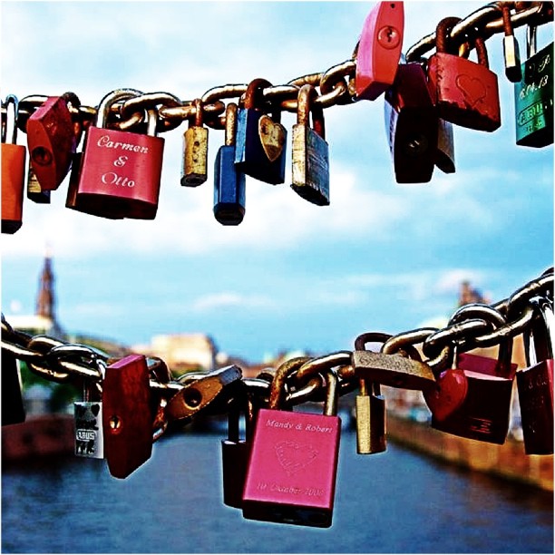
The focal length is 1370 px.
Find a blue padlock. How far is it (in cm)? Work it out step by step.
Location: (228, 177)
Opposite edges: (228, 225), (229, 102)
Size in the image = √((229 - 228)² + (225 - 102)²) = 123 px
True size ≈ 6.5 cm
Distance from the camera = focal length · true size / size in the image = 1370 · 6.5 / 123 = 72.4 cm
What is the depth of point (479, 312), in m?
0.661
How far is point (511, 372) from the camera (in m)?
0.688
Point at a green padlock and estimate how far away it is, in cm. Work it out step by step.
Location: (535, 96)
Opposite edges: (533, 146), (535, 27)
Size in the image = √((535 - 533)² + (146 - 27)²) = 119 px
True size ≈ 6.1 cm
Distance from the camera = focal length · true size / size in the image = 1370 · 6.1 / 119 = 70.2 cm
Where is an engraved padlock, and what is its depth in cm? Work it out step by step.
Location: (294, 461)
Opposite edges: (281, 520), (316, 359)
Size in the image = √((316 - 281)² + (520 - 359)²) = 165 px
True size ≈ 8.1 cm
Distance from the camera = focal length · true size / size in the image = 1370 · 8.1 / 165 = 67.3 cm
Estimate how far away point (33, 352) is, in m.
0.690
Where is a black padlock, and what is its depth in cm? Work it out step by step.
Location: (538, 380)
Opposite edges: (536, 452), (541, 298)
Size in the image = √((541 - 536)² + (452 - 298)²) = 154 px
True size ≈ 7.6 cm
Distance from the camera = focal length · true size / size in the image = 1370 · 7.6 / 154 = 67.6 cm
